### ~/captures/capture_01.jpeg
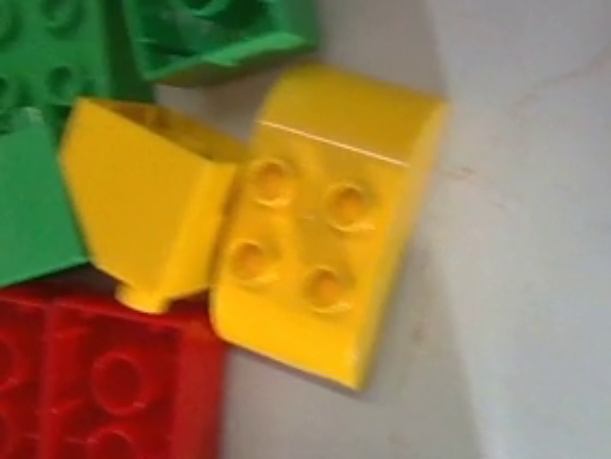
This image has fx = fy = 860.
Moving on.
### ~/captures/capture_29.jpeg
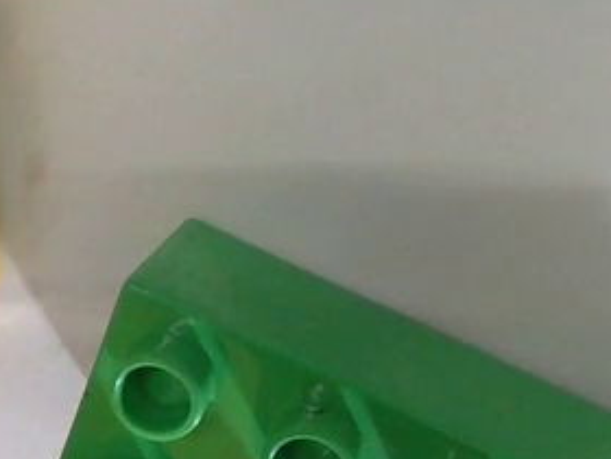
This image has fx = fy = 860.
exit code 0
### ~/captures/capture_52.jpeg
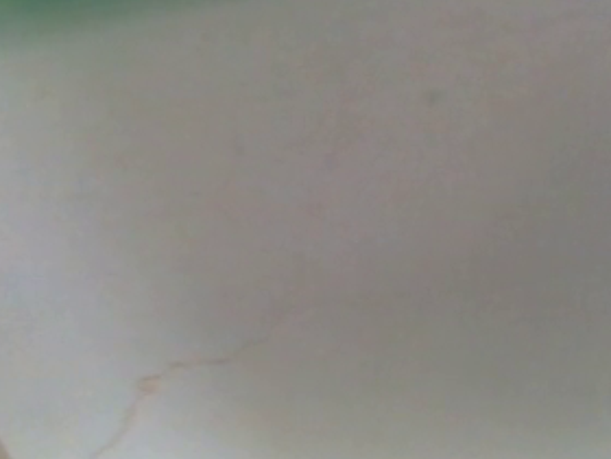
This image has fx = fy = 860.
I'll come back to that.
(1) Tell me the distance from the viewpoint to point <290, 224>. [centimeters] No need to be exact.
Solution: 18 centimeters
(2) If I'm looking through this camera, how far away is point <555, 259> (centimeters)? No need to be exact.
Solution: 16 centimeters
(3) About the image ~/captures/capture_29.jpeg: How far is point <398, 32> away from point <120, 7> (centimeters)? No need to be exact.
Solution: 3 centimeters
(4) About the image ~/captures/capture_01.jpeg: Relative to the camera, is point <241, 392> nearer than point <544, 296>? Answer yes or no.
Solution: no
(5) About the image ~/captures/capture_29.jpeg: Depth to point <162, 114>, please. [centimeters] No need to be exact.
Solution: 10 centimeters
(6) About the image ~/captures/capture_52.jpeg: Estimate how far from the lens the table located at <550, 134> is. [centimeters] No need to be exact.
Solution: 16 centimeters
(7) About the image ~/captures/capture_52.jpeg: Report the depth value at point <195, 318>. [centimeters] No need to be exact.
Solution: 18 centimeters
